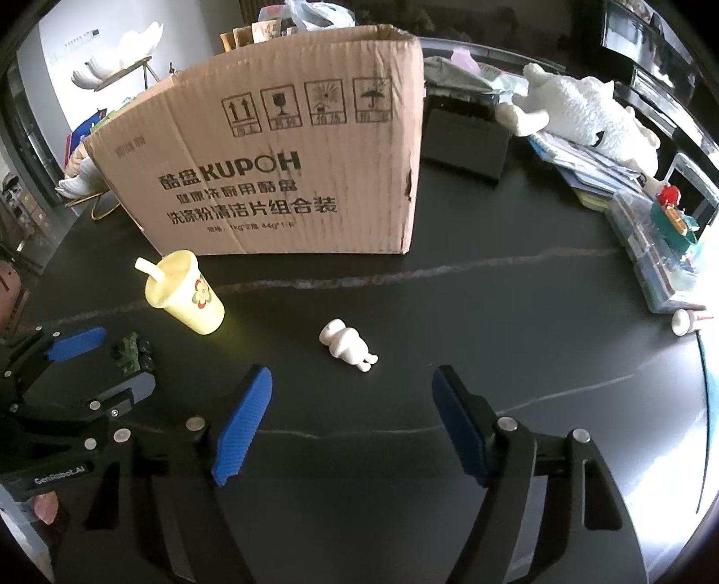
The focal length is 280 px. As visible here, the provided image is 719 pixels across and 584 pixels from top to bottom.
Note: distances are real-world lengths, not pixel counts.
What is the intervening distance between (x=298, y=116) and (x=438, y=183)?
0.591 feet

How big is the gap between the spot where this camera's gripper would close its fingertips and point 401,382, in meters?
0.041

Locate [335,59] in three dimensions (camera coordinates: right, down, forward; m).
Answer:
(-0.007, -0.098, 0.085)

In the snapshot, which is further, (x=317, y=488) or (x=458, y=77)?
(x=458, y=77)

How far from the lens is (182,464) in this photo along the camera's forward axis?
0.050 m

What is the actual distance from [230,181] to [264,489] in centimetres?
18.5

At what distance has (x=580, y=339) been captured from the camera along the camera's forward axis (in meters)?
0.151

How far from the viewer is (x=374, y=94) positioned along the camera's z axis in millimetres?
99

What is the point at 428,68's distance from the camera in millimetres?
259

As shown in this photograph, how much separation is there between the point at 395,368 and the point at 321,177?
0.119m

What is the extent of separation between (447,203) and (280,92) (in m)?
0.180

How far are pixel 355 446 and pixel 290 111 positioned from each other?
6.96 inches

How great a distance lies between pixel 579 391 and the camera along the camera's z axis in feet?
0.433

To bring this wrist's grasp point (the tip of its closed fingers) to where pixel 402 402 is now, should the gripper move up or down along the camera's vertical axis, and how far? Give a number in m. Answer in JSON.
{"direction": "down", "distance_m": 0.026}

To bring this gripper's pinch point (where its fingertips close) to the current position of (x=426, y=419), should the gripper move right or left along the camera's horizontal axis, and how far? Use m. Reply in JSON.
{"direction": "right", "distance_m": 0.041}

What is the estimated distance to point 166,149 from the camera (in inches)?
4.79

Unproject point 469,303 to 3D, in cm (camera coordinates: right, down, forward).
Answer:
(8.0, 0.7, 17.8)

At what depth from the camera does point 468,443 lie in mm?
70

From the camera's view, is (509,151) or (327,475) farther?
(509,151)

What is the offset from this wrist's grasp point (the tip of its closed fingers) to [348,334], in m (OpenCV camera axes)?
(-0.004, -0.013, 0.026)

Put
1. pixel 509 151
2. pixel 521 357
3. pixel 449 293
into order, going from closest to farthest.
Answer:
1. pixel 521 357
2. pixel 449 293
3. pixel 509 151

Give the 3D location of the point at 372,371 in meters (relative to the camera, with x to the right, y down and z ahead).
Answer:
(0.011, 0.047, 0.160)

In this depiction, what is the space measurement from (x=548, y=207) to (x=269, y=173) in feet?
0.873

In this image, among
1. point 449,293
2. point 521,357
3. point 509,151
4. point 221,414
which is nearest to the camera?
point 221,414

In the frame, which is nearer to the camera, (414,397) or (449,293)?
(414,397)

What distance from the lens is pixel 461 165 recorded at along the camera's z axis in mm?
254

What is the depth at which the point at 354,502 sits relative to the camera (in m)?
0.119
